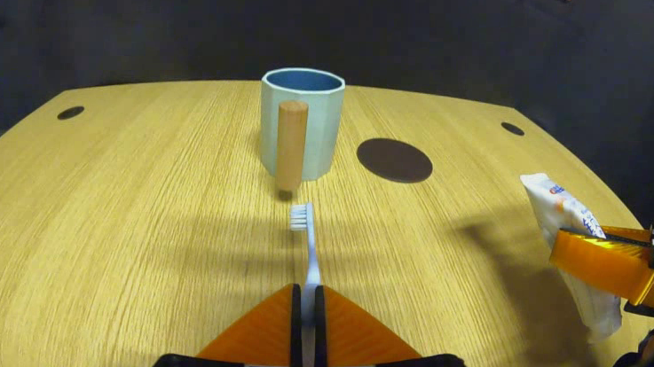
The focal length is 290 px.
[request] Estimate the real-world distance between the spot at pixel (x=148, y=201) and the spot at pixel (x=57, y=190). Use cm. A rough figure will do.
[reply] 13 cm
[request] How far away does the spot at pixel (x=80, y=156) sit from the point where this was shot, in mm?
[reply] 254 mm
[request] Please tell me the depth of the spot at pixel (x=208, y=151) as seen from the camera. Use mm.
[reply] 300 mm
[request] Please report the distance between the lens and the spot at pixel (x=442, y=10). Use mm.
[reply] 391 mm
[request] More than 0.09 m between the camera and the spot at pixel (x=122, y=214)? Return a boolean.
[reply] true
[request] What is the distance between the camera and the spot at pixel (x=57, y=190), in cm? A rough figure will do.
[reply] 21 cm
